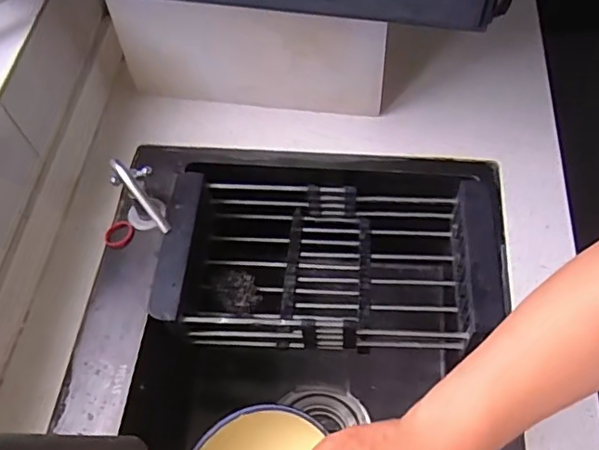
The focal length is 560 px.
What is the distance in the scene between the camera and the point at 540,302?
0.383m

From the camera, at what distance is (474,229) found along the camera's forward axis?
646 mm

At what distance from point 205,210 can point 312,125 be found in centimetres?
18.2

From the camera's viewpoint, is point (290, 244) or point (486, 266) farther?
point (290, 244)

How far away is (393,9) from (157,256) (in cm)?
36.3

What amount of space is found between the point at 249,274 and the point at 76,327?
0.205 metres

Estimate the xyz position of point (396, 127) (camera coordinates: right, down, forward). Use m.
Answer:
(0.128, -0.126, 0.742)

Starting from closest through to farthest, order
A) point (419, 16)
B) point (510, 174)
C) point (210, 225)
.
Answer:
point (419, 16) < point (510, 174) < point (210, 225)

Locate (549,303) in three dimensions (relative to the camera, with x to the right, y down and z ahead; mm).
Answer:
(173, 54, 376)

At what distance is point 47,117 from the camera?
0.789 meters

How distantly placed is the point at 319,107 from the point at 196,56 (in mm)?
164

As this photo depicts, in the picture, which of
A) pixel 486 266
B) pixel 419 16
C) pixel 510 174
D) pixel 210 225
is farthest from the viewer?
pixel 210 225

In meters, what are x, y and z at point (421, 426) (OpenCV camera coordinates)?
(0.096, 0.158, 0.426)

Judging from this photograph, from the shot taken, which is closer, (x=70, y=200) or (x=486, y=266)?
(x=486, y=266)

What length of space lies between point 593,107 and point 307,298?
151.3 centimetres

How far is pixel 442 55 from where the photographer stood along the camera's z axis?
76.7 cm

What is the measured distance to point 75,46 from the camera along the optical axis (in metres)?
0.771

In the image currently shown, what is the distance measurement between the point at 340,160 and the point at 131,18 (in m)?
0.298

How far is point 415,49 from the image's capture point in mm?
769

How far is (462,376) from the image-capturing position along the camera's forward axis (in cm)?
41.6

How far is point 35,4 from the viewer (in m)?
0.637

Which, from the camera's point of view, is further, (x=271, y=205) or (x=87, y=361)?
(x=271, y=205)

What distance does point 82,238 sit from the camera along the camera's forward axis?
67.8cm
